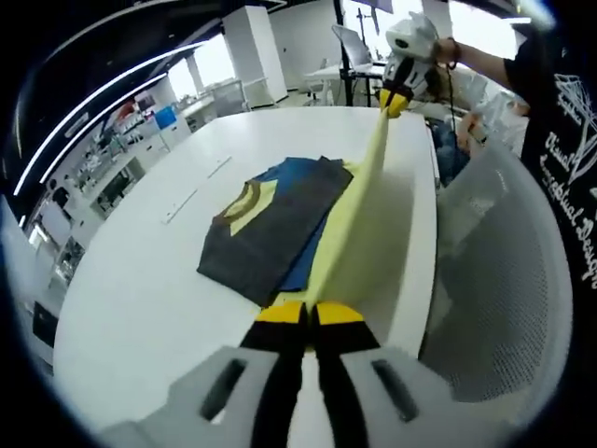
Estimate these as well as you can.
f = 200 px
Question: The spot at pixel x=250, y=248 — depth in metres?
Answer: 0.312

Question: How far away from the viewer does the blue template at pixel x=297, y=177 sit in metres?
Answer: 0.418

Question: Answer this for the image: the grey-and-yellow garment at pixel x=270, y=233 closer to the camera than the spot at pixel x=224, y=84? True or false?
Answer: true

